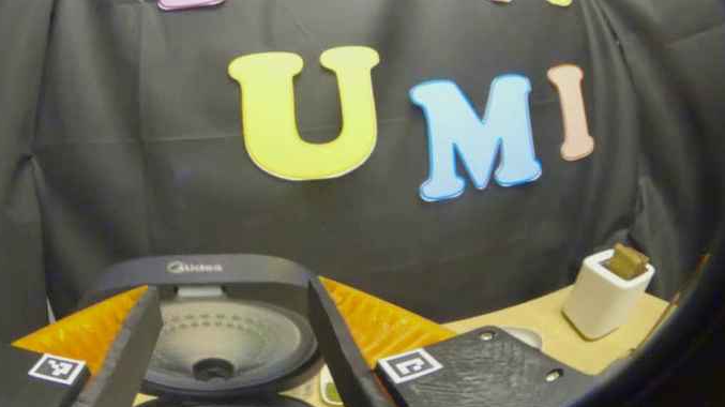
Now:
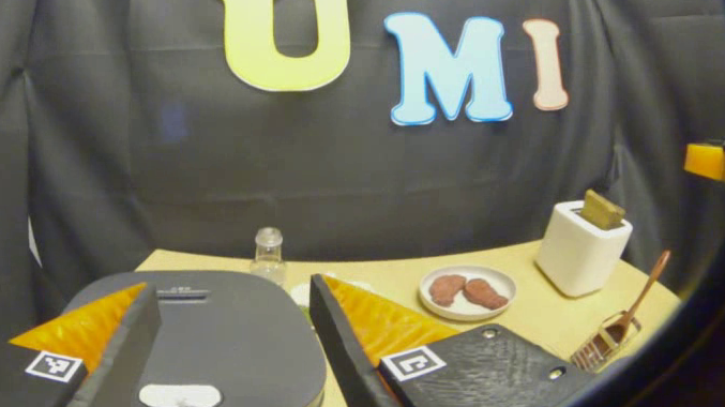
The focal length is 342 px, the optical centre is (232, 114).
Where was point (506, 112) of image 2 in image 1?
[534, 172]
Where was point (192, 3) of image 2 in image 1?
[206, 85]
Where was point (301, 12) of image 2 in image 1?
[323, 91]
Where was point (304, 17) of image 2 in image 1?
[327, 97]
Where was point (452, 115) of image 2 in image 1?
[482, 183]
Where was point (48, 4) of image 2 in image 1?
[53, 82]
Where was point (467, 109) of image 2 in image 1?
[496, 175]
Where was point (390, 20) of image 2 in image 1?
[416, 92]
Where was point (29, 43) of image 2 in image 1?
[36, 123]
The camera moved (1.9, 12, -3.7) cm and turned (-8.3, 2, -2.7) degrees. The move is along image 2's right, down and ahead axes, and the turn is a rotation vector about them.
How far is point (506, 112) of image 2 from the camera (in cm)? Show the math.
In image 1: (534, 172)
Lens distortion: too large to triangulate
Depth by eye ≈ 71.5 cm
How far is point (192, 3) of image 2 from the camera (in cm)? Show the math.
In image 1: (206, 85)
Lens distortion: too large to triangulate
Depth by eye ≈ 83.3 cm
